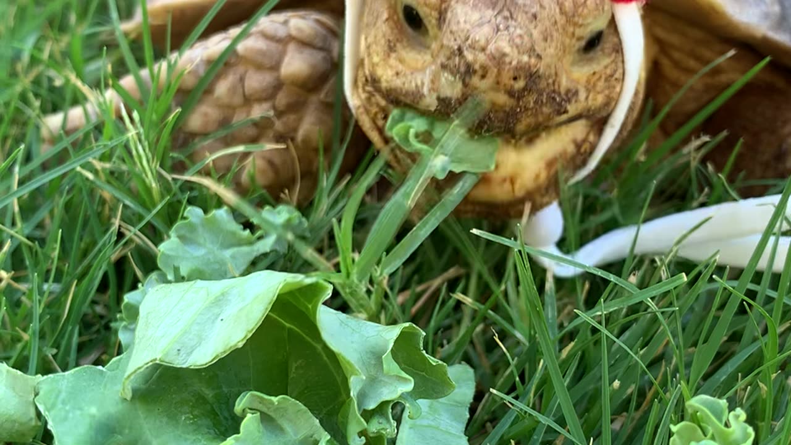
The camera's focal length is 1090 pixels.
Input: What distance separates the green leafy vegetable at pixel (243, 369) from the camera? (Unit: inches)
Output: around 10.3 inches
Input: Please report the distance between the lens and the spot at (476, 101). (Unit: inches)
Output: around 11.0 inches
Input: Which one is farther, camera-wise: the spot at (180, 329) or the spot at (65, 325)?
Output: the spot at (65, 325)
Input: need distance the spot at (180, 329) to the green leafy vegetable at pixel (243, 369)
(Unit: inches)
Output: around 0.8 inches
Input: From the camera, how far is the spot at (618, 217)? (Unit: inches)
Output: around 14.6 inches
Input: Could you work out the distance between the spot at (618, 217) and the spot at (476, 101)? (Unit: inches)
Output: around 4.4 inches
